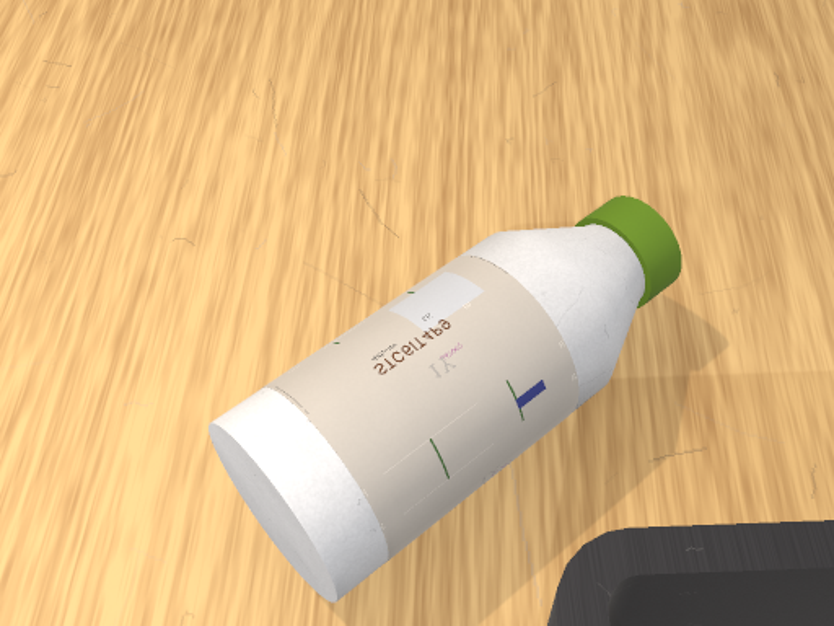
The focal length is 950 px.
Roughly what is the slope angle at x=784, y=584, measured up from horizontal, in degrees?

90 degrees

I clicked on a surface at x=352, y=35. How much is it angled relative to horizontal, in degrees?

0 degrees

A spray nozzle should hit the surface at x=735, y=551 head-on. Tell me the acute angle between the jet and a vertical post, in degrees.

0 degrees

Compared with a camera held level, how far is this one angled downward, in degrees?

53 degrees

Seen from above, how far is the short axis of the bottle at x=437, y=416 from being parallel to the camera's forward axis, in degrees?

40 degrees

